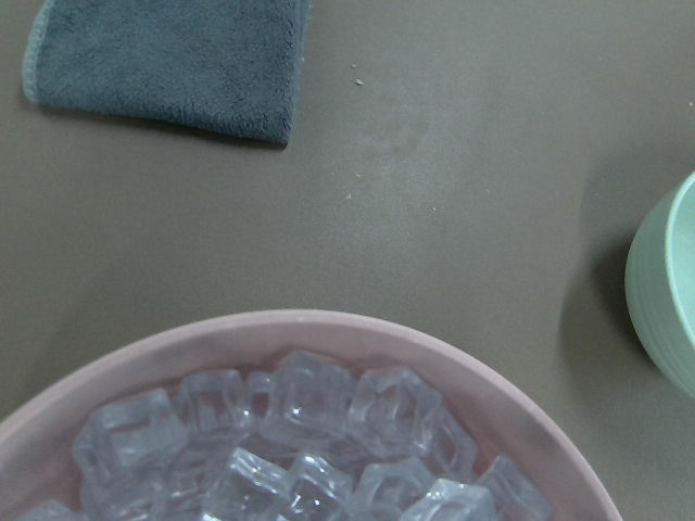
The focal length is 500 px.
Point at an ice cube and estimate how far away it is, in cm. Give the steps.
Location: (394, 407)
Edges: (352, 402), (433, 423)
Size in the image = sqrt((433 - 352)^2 + (423 - 402)^2) = 84 px
Physical size ≈ 2.7 cm
Distance = focal length * physical size / size in the image = 500 * 2.7 / 84 = 16.1 cm
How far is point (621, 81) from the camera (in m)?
0.32
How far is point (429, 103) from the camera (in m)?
0.28
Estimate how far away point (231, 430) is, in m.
0.16
